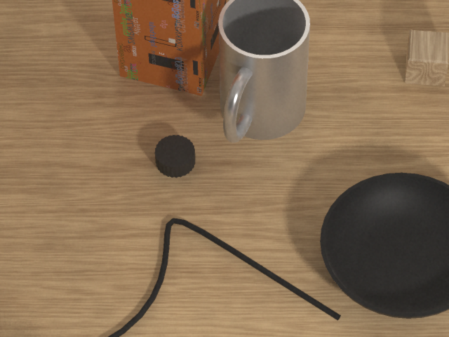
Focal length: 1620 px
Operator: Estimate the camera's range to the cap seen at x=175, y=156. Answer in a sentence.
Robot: The depth is 1.25 m.
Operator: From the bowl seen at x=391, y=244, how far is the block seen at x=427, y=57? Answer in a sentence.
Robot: It's about 0.16 m.
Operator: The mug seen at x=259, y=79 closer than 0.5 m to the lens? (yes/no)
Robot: no
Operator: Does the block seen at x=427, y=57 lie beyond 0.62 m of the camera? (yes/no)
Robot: yes
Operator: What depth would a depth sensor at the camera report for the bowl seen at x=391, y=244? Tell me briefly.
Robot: Around 1.21 m.
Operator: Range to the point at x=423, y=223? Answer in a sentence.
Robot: The camera is 1.22 m from the point at x=423, y=223.
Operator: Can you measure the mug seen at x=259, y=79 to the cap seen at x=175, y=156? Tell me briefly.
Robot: Estimated: 0.09 m.
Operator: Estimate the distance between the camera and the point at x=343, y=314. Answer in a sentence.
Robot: I'd say 1.18 m.
